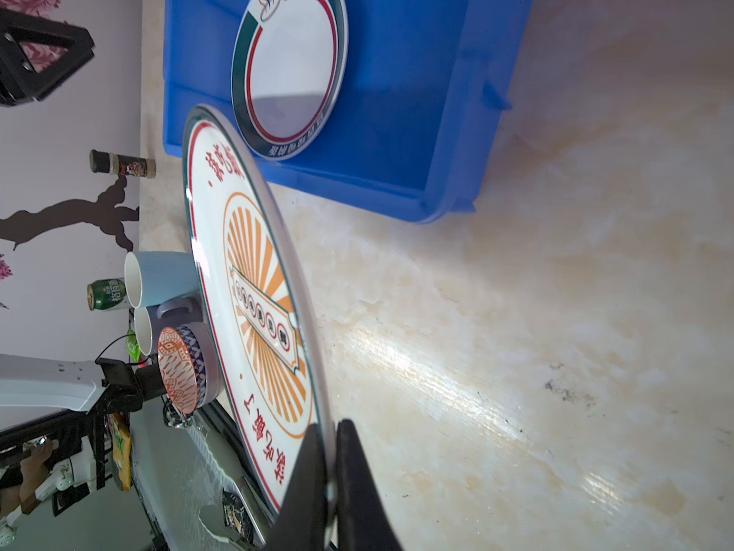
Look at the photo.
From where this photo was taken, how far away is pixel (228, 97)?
around 378 mm
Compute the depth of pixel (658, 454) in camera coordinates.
around 203 mm
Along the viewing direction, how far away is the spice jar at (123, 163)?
around 545 mm
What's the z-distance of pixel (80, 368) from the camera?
around 457 mm
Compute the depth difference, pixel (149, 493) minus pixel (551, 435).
around 557 mm
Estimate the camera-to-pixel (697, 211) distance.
around 181 mm
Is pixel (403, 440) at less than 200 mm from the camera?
no
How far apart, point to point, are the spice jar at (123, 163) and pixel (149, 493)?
around 801 mm
